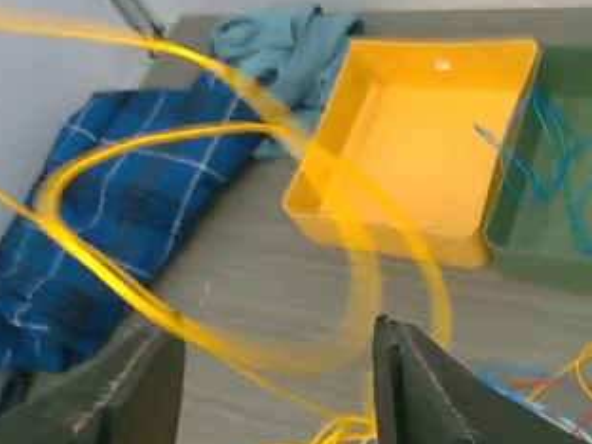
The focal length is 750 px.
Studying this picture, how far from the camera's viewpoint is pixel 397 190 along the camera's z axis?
697 mm

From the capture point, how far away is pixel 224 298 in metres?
0.71

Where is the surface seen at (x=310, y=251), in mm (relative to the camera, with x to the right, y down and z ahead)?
(13, 28, 703)

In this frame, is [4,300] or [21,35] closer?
[4,300]

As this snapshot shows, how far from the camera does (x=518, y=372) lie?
1.841 ft

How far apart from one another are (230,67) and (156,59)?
207 mm

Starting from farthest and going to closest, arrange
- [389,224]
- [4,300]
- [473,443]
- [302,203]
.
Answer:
1. [4,300]
2. [302,203]
3. [389,224]
4. [473,443]

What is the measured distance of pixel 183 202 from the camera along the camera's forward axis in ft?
2.42

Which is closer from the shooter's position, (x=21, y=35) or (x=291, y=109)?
(x=291, y=109)

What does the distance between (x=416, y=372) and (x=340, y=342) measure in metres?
0.53

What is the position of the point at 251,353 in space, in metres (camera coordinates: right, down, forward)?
(-0.040, 0.119, 0.667)

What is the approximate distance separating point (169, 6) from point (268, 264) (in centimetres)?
45.4

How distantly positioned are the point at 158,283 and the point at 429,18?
403mm

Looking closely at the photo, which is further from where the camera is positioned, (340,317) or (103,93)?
(103,93)

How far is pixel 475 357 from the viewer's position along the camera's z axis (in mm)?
582

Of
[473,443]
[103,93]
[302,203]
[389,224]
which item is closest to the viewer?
[473,443]

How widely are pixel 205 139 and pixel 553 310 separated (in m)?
0.37

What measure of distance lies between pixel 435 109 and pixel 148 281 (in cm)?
33.0

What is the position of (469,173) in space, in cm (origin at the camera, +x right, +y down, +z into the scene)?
(15.7, -4.3, 67.5)

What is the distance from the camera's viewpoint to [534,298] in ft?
1.93

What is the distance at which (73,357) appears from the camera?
73.9 centimetres

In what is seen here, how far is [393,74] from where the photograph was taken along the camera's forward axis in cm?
75.1

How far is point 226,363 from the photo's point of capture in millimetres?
674
